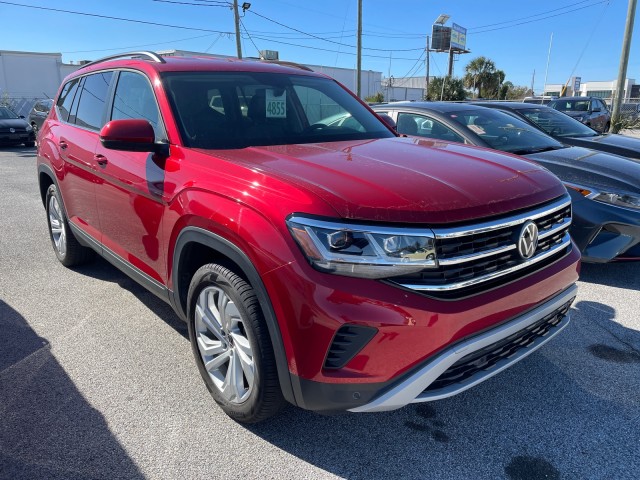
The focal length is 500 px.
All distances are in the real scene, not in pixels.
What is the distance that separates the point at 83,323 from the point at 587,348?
3568 millimetres

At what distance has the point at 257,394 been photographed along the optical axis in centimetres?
228

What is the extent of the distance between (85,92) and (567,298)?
155 inches

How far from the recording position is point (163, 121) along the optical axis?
2.92 m

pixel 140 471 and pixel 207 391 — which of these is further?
pixel 207 391

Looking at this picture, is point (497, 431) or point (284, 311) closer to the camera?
point (284, 311)

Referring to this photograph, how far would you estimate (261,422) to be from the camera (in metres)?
2.57

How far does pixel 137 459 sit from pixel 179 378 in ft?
2.29

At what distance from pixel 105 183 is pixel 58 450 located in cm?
175

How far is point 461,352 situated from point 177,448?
143 cm

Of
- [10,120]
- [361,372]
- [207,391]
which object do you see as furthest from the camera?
[10,120]

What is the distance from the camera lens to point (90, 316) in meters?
3.83

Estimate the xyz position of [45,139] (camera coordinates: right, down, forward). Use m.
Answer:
(-2.61, -0.96, 4.77)

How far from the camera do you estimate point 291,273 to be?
6.49 feet

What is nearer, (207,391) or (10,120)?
(207,391)

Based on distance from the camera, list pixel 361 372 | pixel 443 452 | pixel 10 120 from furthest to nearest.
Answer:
pixel 10 120 → pixel 443 452 → pixel 361 372

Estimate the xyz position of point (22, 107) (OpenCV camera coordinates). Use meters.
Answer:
(-18.42, -8.20, 31.02)

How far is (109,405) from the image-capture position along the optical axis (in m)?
2.74

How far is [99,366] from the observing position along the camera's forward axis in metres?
3.12

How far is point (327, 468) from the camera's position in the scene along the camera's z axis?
2.29 meters

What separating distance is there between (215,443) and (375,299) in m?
1.17

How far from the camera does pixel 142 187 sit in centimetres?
294

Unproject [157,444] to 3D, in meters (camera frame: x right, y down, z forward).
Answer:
(-0.79, 0.99, 2.44)
